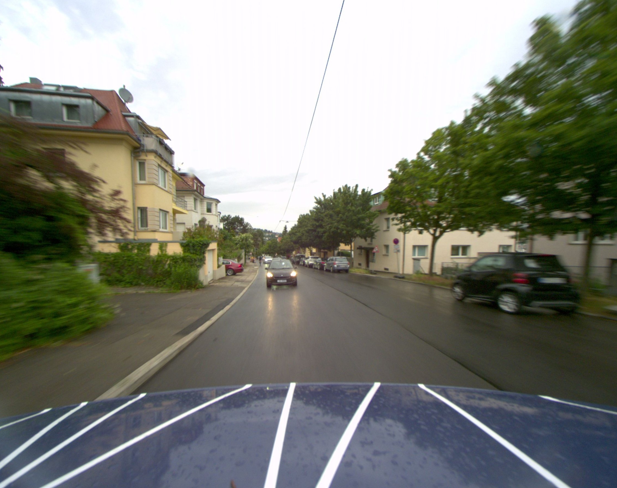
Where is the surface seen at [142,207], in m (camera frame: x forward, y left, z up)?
(15.51, 10.72, 2.35)

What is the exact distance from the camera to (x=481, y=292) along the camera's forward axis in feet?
24.0

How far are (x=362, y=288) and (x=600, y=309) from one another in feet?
24.8

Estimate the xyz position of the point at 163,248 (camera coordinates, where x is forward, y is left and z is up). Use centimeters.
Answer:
(1316, 796, -26)

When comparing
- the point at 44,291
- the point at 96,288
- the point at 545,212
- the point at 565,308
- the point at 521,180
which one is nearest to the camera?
the point at 44,291

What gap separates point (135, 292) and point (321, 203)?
26.7 m

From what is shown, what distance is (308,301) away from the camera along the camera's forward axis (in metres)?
9.19

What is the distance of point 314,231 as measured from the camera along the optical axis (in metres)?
34.0

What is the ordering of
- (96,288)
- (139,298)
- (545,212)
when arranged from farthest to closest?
(139,298) > (545,212) > (96,288)

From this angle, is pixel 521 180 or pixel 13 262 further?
pixel 521 180

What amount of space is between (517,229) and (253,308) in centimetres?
1012

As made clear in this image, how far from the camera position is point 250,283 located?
16.2m

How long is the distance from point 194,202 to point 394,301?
26761mm

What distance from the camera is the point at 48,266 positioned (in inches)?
206

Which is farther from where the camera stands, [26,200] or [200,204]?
[200,204]

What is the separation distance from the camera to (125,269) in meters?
11.9

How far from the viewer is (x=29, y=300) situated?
420cm

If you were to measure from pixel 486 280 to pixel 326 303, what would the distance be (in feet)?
15.4

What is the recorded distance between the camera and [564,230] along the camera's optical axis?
7863 mm

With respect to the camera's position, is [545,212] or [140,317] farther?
[545,212]

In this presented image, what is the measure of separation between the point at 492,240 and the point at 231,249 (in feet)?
103

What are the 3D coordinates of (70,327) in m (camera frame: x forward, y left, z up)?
(4.35, 4.50, -1.57)

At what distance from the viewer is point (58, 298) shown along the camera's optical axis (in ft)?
14.8
